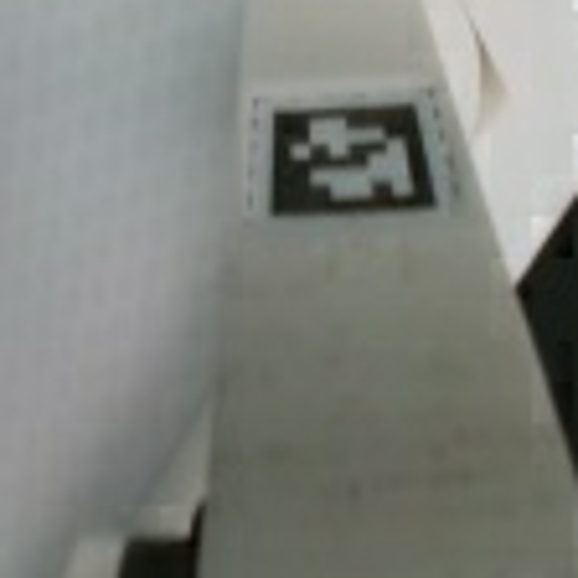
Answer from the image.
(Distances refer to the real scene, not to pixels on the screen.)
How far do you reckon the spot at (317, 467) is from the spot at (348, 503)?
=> 0.4 cm
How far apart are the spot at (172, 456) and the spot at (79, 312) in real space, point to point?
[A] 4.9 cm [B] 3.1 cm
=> [B] 3.1 cm
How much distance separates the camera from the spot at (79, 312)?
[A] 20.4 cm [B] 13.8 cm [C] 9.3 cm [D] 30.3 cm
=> [A] 20.4 cm
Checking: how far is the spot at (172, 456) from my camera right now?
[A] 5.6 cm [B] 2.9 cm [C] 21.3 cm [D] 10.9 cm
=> [C] 21.3 cm
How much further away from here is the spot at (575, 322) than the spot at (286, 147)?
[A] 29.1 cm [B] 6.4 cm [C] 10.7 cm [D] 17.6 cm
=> [C] 10.7 cm
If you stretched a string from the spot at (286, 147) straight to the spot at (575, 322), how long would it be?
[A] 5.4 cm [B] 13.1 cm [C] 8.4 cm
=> [B] 13.1 cm
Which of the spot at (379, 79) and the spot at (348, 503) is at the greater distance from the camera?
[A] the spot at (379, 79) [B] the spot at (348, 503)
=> [A] the spot at (379, 79)
